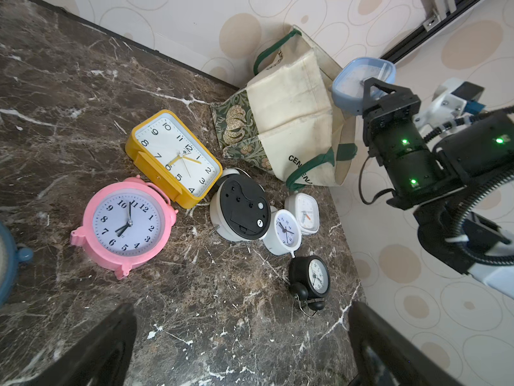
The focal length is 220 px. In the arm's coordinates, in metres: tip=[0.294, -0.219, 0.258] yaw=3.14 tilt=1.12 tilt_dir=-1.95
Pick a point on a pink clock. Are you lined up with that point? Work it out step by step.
Pink clock: pixel (126, 224)
Where the gripper would land if it went straight down: (119, 322)
Error right in the image ≈ -0.025 m (as if seen from straight overhead; perspective puts the point's pixel right of the landing spot)
Error up in the image ≈ 0.106 m
Image right, in the arm's axes = (cos(yaw), sin(yaw)) = (cos(3.14), sin(3.14)) = (-1.000, 0.002)
Image up, in the arm's axes = (-sin(yaw), cos(yaw)) = (-0.002, -1.000)
Move = error right · image right + error up · image up = -0.025 · (-1.000, 0.002) + 0.106 · (-0.002, -1.000) = (0.025, -0.106) m
Target = tip + move = (0.294, -0.219) + (0.025, -0.106) = (0.319, -0.325) m
Length of the move = √(0.025² + (-0.106)²) = 0.109 m
Lined up (within 0.02 m)? 0.109 ≥ 0.02, so no
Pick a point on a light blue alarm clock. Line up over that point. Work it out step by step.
Light blue alarm clock: pixel (360, 83)
Where the gripper would land if it went straight down: (119, 322)
Error right in the image ≈ 0.247 m
Error up in the image ≈ 0.340 m
Image right, in the arm's axes = (cos(yaw), sin(yaw)) = (cos(3.14), sin(3.14)) = (-1.000, 0.002)
Image up, in the arm's axes = (-sin(yaw), cos(yaw)) = (-0.002, -1.000)
Move = error right · image right + error up · image up = 0.247 · (-1.000, 0.002) + 0.340 · (-0.002, -1.000) = (-0.248, -0.340) m
Target = tip + move = (0.294, -0.219) + (-0.248, -0.340) = (0.046, -0.559) m
Length of the move = √((-0.248)² + (-0.340)²) = 0.421 m
Lined up already (within 0.02 m)? 0.421 ≥ 0.02, so no
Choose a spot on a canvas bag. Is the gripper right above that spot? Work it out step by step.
Canvas bag: pixel (289, 110)
Where the gripper would land if it went straight down: (119, 322)
Error right in the image ≈ 0.189 m
Error up in the image ≈ 0.338 m
Image right, in the arm's axes = (cos(yaw), sin(yaw)) = (cos(3.14), sin(3.14)) = (-1.000, 0.002)
Image up, in the arm's axes = (-sin(yaw), cos(yaw)) = (-0.002, -1.000)
Move = error right · image right + error up · image up = 0.189 · (-1.000, 0.002) + 0.338 · (-0.002, -1.000) = (-0.190, -0.338) m
Target = tip + move = (0.294, -0.219) + (-0.190, -0.338) = (0.104, -0.557) m
Length of the move = √((-0.190)² + (-0.338)²) = 0.388 m
Lined up (within 0.02 m)? 0.388 ≥ 0.02, so no
